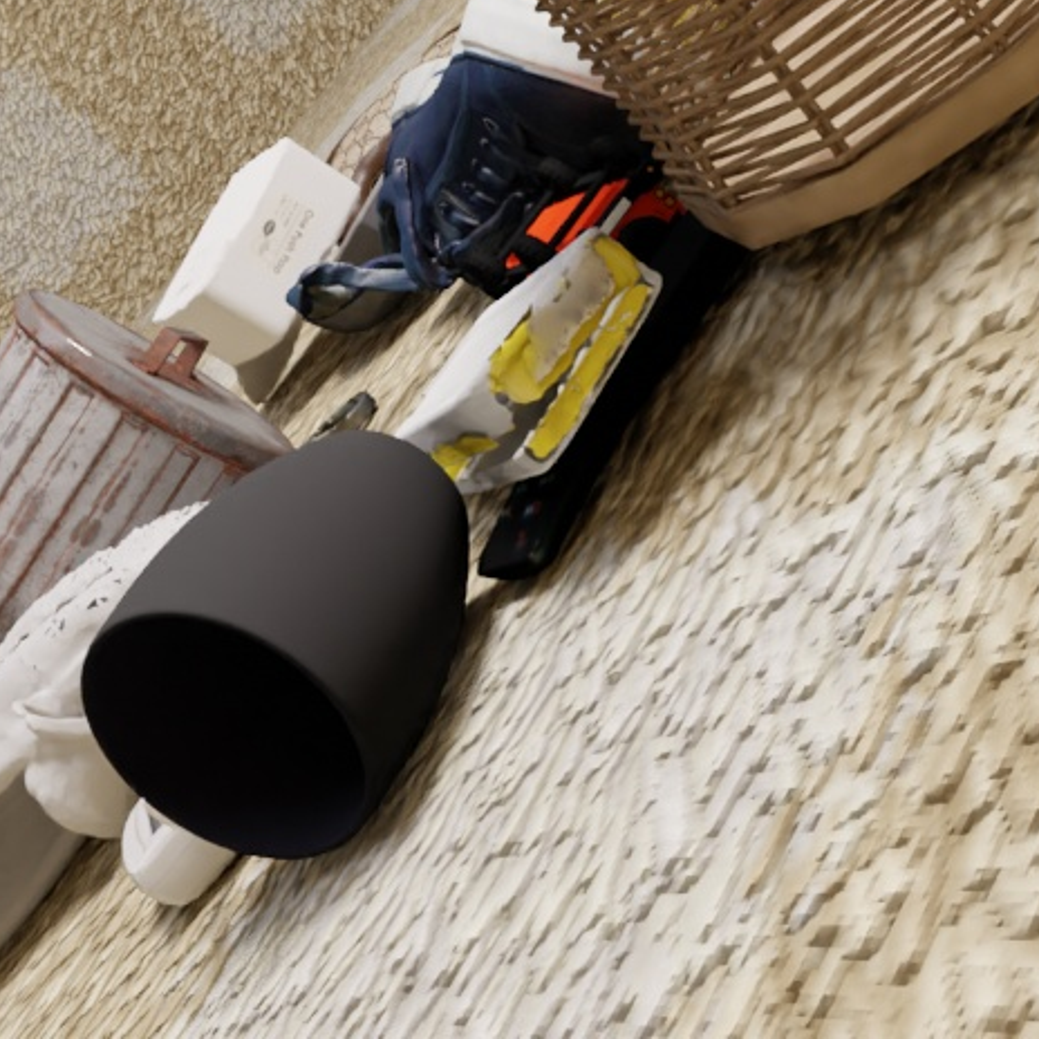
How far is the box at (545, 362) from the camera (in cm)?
60.9
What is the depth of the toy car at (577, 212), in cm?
68.4
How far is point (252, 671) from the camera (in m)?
0.52
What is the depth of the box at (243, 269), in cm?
115.0
